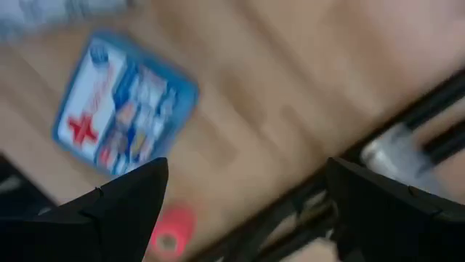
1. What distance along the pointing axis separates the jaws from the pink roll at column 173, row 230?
15.9 centimeters
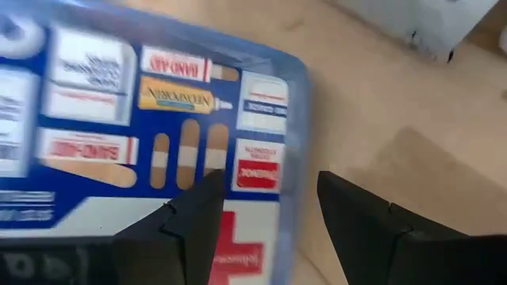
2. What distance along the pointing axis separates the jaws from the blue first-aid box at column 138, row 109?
0.9 centimeters
